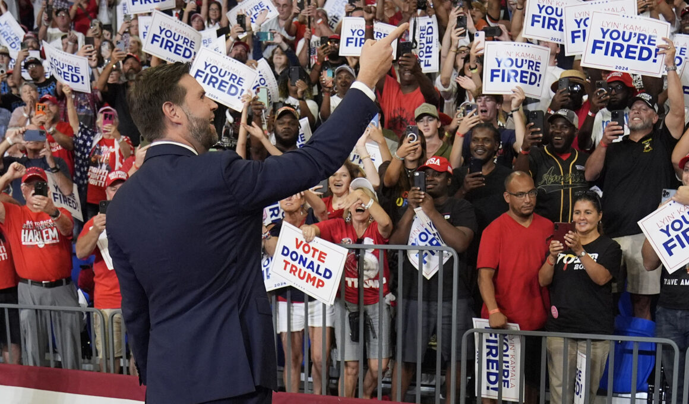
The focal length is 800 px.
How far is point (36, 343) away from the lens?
6281 millimetres

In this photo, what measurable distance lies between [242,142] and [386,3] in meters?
2.66

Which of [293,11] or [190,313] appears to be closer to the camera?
[190,313]

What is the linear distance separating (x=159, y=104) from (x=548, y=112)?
4334 mm

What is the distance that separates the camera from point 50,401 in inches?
235

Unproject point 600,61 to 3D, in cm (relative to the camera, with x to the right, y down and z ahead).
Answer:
(195, -107, 611)

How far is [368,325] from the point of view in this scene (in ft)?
18.1

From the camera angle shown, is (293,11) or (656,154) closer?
(656,154)

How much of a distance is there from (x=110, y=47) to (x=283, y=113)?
384 centimetres

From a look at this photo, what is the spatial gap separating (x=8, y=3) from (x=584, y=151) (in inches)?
354

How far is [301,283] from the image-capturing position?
5.26 meters

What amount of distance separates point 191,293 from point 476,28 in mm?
6143

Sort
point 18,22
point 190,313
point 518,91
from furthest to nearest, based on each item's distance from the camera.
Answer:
1. point 18,22
2. point 518,91
3. point 190,313

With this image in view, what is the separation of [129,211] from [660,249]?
3.59m

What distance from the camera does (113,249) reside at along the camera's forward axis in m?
2.55

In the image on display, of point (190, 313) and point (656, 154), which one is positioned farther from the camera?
point (656, 154)

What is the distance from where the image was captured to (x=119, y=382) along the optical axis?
571cm

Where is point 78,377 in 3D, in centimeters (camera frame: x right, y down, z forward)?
(-195, 129, 588)

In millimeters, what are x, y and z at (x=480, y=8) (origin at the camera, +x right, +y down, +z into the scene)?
(1368, -1946, 8055)

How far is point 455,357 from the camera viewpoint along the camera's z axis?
5.16 metres

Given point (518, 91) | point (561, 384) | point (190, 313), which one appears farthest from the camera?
point (518, 91)

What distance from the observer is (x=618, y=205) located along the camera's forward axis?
569 cm

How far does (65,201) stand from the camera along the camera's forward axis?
7121 mm
